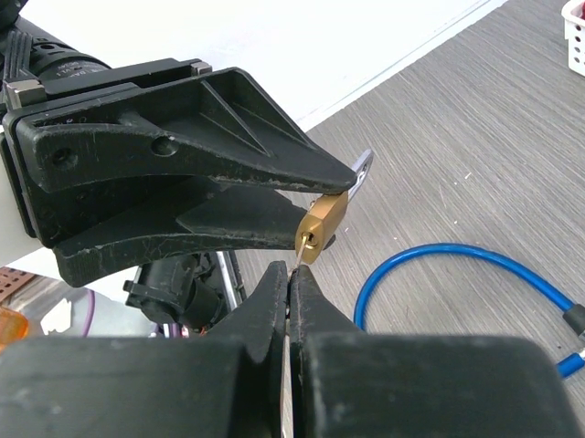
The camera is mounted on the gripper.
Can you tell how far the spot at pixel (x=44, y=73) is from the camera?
6.8 in
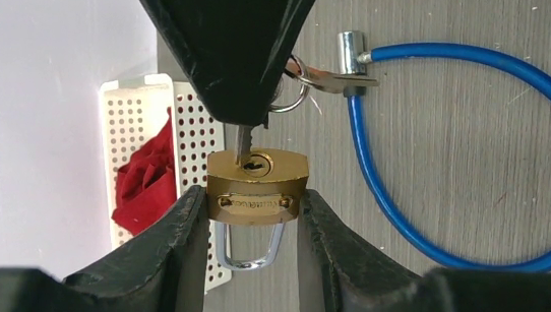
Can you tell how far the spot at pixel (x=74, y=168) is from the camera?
25.5 in
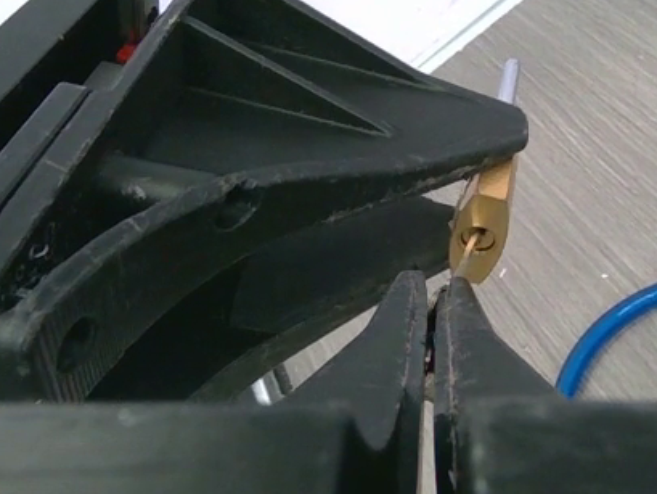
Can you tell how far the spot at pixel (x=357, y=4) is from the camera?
25.3 in
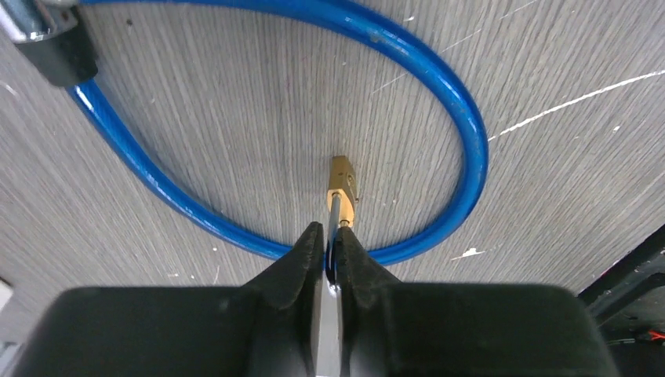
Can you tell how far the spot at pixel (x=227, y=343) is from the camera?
1.3 in
